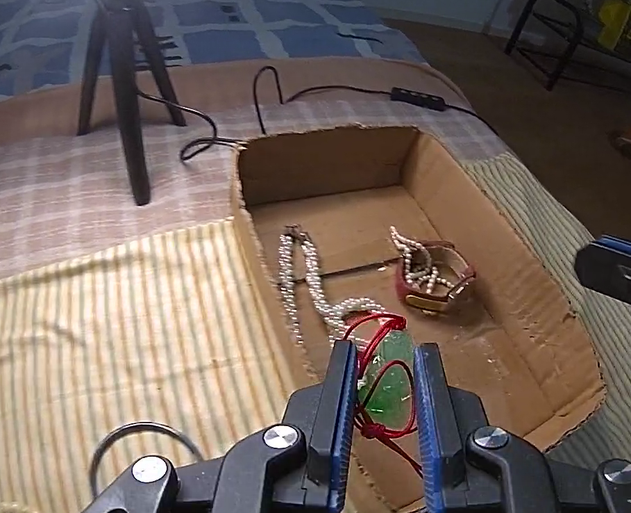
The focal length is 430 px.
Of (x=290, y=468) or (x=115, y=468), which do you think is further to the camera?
(x=115, y=468)

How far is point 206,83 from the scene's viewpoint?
45.1cm

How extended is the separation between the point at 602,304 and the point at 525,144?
1.001 m

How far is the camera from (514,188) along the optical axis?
1.347ft

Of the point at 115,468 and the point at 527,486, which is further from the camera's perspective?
the point at 115,468

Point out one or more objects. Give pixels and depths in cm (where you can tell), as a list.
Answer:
- metal bangle (141, 436)
- cardboard box (526, 252): 27.4 cm
- striped cloth (32, 329): 23.8 cm
- red watch (439, 286)
- pearl necklace (315, 280)
- green jade pendant (391, 388): 11.9 cm

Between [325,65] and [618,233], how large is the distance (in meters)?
0.973

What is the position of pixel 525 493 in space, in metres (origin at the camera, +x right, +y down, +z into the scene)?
(0.034, 0.041, 0.058)

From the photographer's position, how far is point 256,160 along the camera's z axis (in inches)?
12.11

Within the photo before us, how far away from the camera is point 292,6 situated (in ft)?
2.341

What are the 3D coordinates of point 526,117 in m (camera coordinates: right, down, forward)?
(0.723, -0.487, 1.303)

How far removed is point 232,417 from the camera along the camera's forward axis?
0.767ft

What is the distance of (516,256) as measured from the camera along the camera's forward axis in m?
0.282

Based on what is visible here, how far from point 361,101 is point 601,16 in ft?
6.257

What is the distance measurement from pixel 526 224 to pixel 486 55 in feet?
5.221

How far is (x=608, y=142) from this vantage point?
4.416 feet

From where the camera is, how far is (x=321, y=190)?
13.80 inches

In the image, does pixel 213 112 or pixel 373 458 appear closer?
pixel 373 458
